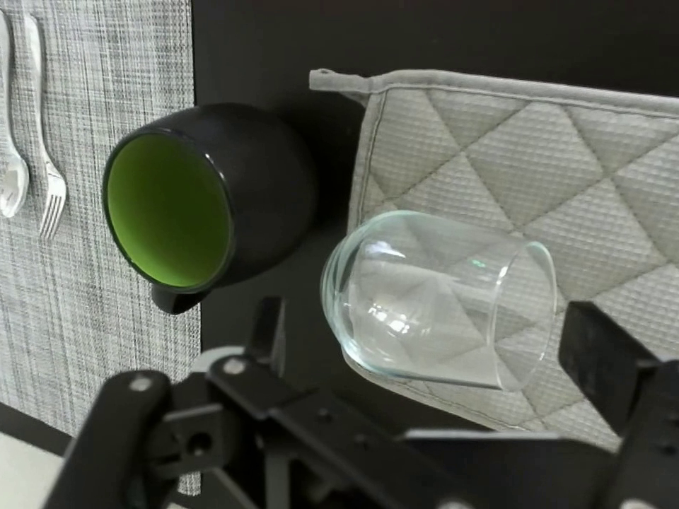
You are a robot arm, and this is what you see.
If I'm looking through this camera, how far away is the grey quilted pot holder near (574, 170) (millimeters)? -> 274mm
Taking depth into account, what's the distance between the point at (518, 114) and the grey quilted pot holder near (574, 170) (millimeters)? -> 41mm
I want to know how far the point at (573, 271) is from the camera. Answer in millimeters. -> 289mm
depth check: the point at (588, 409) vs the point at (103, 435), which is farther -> the point at (588, 409)
